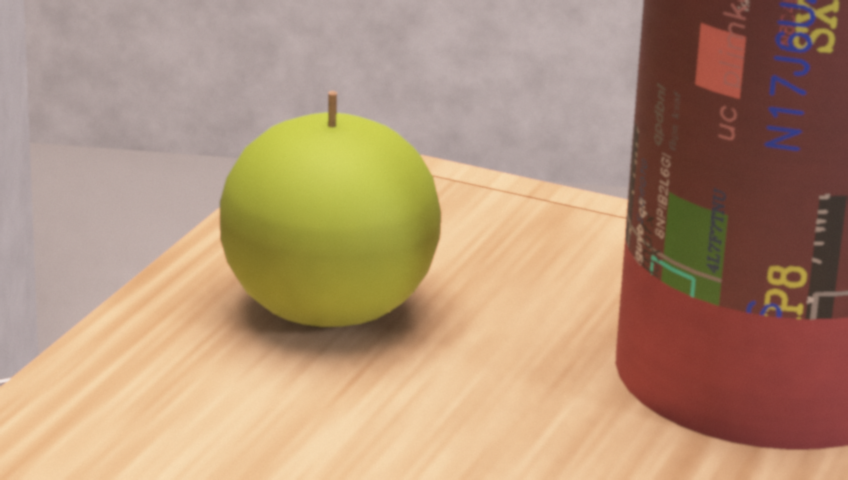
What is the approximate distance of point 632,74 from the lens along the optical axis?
11.868ft

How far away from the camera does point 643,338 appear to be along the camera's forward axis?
67.4 cm

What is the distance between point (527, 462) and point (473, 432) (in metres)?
0.020

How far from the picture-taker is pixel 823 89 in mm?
615

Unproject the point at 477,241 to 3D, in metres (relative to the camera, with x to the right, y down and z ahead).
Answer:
(0.017, 0.000, 0.767)

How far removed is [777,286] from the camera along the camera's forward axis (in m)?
0.640

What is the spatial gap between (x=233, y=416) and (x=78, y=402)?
0.043 m

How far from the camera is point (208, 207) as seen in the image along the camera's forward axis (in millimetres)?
3588

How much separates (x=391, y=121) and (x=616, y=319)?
2.975 metres

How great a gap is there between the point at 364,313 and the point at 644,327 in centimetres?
8.1

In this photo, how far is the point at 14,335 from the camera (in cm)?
276.7

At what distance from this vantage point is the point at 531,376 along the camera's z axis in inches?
27.26

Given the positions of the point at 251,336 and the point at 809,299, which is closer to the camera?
the point at 809,299

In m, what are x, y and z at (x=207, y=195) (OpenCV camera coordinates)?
(-0.318, -0.065, 3.624)

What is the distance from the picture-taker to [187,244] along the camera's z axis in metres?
0.758

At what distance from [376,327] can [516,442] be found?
73 mm

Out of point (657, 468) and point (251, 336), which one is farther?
point (251, 336)

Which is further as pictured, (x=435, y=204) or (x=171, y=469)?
(x=435, y=204)

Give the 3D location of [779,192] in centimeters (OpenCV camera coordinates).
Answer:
(9.1, -1.2, 62.9)

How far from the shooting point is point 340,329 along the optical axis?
2.339 ft

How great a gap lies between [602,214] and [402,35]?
9.372ft
